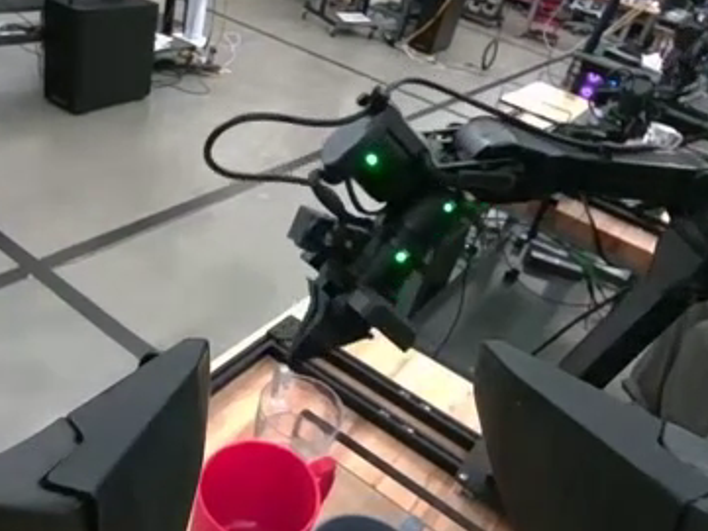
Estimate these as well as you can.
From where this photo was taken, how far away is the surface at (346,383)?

90.1 cm

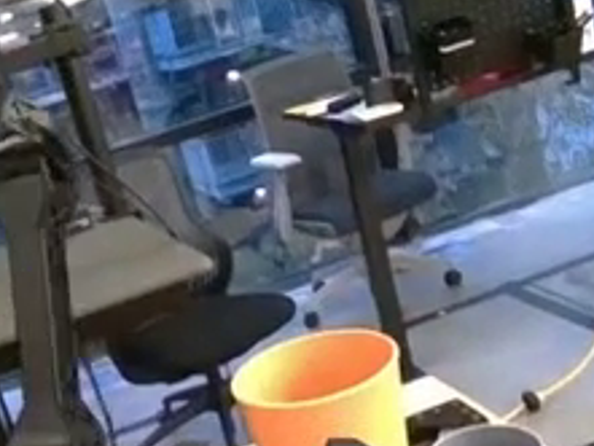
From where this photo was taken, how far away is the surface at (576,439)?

238.6 cm

